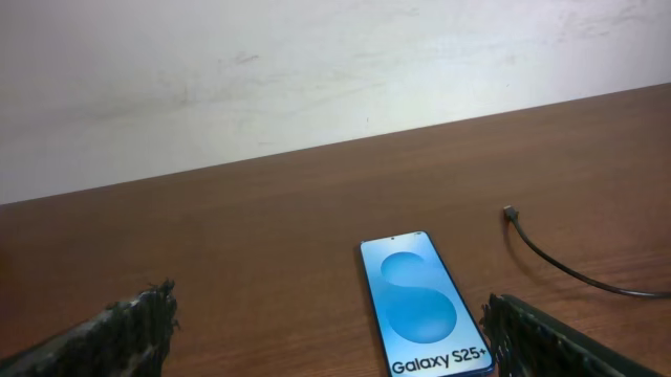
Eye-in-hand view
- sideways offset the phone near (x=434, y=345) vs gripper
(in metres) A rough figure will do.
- I'd say 0.08 metres to the right.
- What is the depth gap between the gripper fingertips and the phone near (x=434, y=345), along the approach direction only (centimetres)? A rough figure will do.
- Roughly 11 centimetres.
